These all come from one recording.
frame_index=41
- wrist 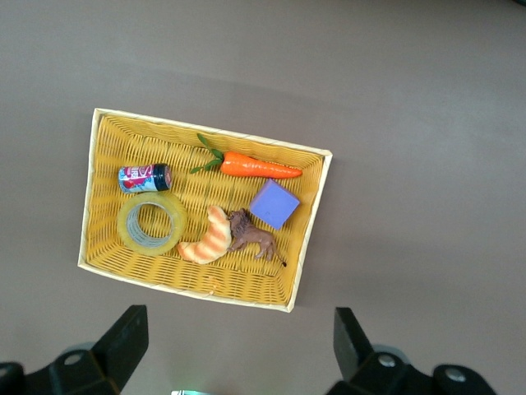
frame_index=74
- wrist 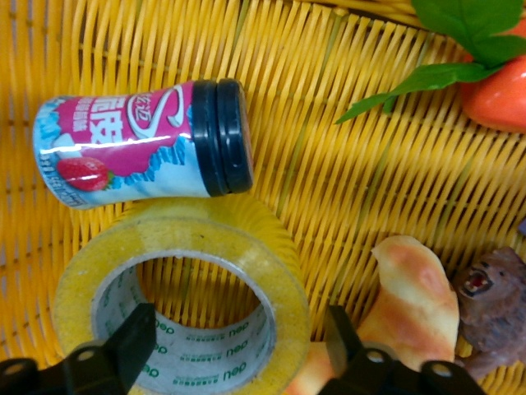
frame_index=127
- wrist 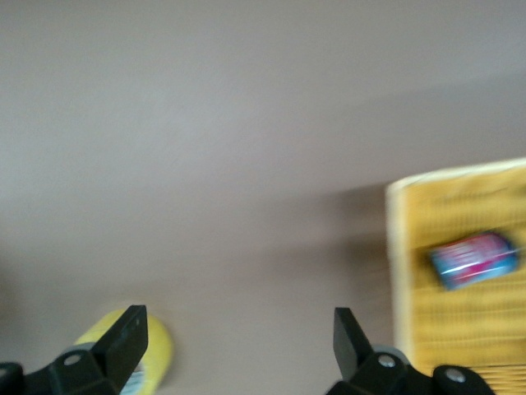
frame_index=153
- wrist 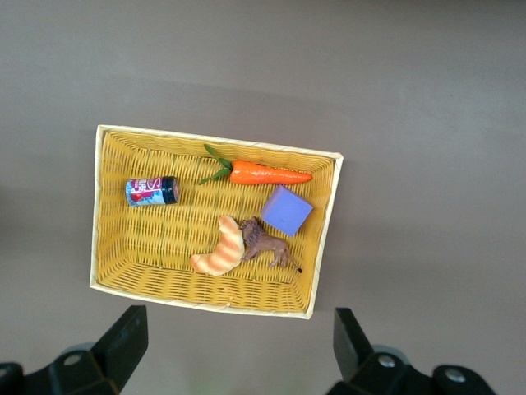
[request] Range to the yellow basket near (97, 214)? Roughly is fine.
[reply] Roughly 20 inches.
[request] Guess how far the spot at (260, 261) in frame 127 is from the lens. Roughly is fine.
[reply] 16 inches, roughly.
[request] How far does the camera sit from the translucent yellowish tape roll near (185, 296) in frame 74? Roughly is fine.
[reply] About 8 inches from the camera.
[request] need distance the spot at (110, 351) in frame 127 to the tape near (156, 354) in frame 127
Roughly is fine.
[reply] Around 13 inches.
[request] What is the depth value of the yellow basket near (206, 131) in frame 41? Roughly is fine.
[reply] I'd say 20 inches.
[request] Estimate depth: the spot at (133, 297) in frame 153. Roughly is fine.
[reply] 21 inches or so.
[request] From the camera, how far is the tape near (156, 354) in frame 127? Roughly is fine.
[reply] 15 inches.
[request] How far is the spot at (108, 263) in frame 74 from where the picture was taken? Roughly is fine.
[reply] 5 inches, roughly.
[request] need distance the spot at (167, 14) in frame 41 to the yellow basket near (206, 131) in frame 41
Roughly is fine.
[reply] They're about 9 inches apart.
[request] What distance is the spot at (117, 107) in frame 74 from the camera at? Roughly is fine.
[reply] 5 inches, roughly.
